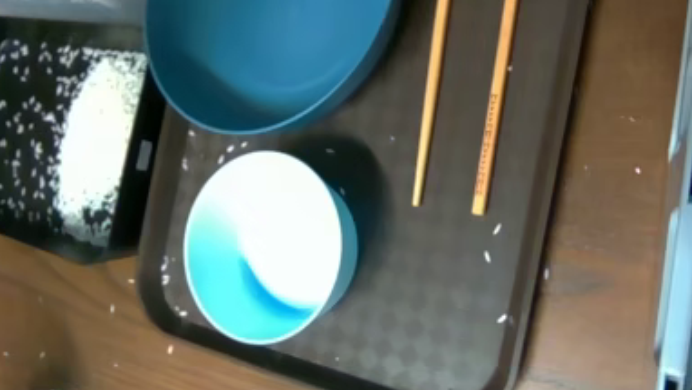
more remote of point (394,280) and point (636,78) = point (394,280)
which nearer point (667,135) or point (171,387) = point (667,135)
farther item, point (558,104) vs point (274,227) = point (274,227)
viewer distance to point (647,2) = 32.2 centimeters
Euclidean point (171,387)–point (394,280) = 20.5 centimeters
